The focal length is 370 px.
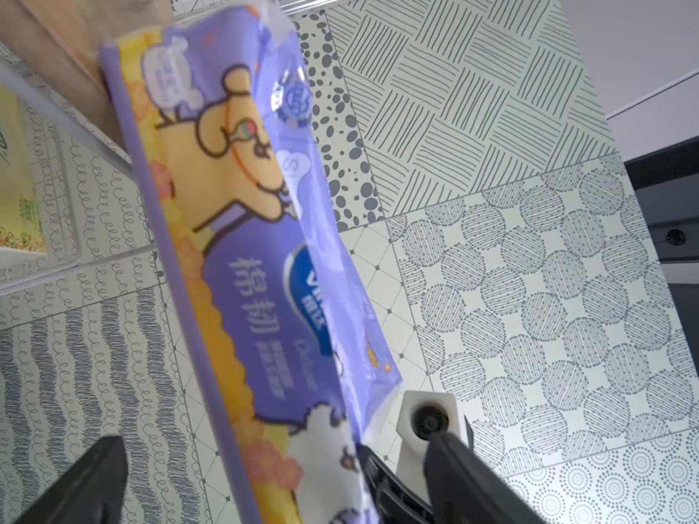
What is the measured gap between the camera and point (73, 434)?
47.4 cm

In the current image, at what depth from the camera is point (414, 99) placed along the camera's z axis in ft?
1.853

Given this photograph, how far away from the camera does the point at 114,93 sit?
75mm

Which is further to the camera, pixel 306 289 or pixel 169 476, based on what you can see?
pixel 169 476

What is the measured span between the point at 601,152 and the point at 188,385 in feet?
2.160

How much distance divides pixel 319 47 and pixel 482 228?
345 millimetres

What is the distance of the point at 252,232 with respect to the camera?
3.20 inches

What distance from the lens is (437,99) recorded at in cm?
56.9

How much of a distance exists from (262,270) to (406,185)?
49.2 cm

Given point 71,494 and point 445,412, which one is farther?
point 445,412

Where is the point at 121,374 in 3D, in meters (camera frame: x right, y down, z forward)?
(-0.328, 0.153, 0.487)

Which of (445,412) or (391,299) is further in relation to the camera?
(391,299)

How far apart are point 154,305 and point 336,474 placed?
1.613ft

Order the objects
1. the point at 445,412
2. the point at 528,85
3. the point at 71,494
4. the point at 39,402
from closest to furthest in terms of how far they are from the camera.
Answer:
1. the point at 71,494
2. the point at 445,412
3. the point at 39,402
4. the point at 528,85

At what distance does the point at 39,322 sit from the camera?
472 millimetres

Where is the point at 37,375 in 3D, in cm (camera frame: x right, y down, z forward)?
(-45.5, 15.7, 46.9)

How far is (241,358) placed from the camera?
0.085m

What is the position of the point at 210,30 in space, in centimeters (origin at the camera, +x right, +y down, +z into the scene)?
(-3.2, -4.9, 7.8)

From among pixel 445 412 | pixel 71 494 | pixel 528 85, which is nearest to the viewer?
pixel 71 494

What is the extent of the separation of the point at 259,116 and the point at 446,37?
1.944 ft

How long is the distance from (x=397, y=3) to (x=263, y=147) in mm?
606

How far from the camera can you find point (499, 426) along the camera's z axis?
0.556m

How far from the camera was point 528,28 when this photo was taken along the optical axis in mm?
596
